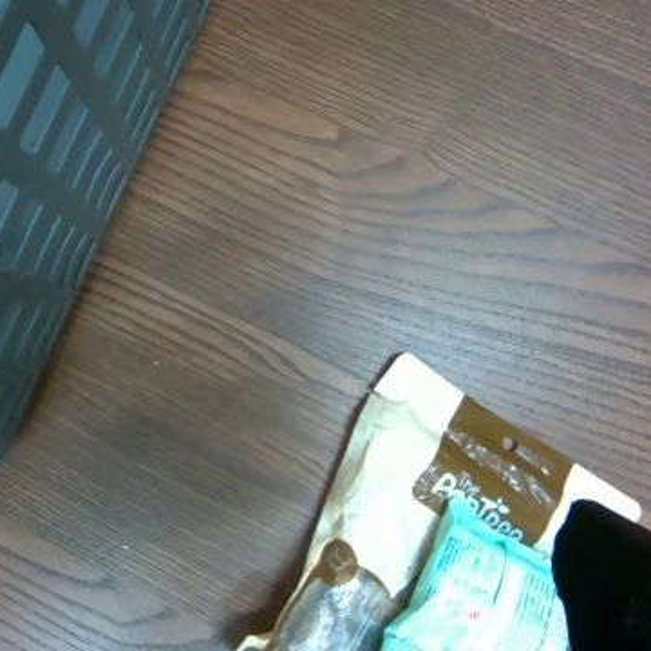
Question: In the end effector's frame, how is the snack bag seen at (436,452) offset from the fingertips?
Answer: Right: 4.1 in, down: 4.9 in and forward: 7.1 in

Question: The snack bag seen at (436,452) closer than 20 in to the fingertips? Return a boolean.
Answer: True

